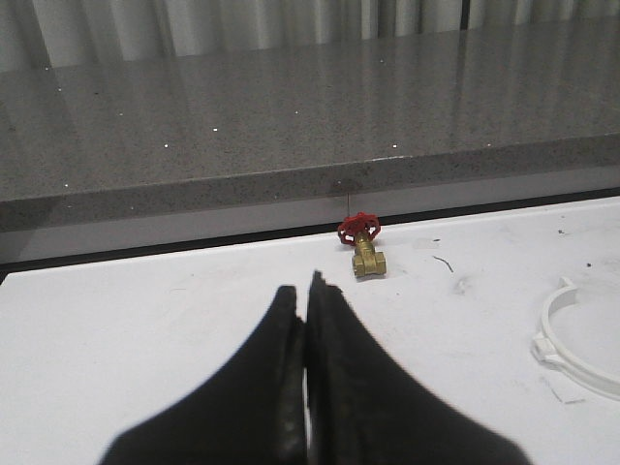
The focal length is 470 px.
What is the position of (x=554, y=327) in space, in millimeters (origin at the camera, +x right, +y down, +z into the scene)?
(227, 109, 446)

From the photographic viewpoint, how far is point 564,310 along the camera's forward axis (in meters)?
0.47

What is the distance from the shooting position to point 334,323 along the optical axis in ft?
0.33

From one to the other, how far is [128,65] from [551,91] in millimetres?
825

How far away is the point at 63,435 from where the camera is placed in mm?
384

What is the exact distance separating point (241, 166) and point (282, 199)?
0.206 ft

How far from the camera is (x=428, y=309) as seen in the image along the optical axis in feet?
1.57

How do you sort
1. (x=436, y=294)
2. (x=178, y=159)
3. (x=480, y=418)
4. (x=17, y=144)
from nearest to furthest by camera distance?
(x=480, y=418) → (x=436, y=294) → (x=178, y=159) → (x=17, y=144)

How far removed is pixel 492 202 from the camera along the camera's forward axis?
62.6 cm

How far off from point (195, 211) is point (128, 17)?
0.65 meters

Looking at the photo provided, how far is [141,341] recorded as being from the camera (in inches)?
18.37

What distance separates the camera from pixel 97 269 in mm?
569

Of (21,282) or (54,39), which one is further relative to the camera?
(54,39)

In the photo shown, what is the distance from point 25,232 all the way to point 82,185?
0.286 ft

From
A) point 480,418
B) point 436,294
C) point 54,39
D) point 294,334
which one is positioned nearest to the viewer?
point 294,334

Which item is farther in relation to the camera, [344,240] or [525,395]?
[344,240]

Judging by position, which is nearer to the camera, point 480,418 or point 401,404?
point 401,404

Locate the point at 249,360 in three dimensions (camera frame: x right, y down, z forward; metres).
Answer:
(-0.011, 0.027, 0.085)

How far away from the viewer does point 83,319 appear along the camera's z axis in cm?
49.8

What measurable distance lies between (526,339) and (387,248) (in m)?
0.18

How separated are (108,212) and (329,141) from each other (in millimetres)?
283

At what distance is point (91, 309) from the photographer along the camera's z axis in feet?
1.68

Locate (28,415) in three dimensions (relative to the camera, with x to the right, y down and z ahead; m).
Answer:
(-0.237, 0.171, 0.402)
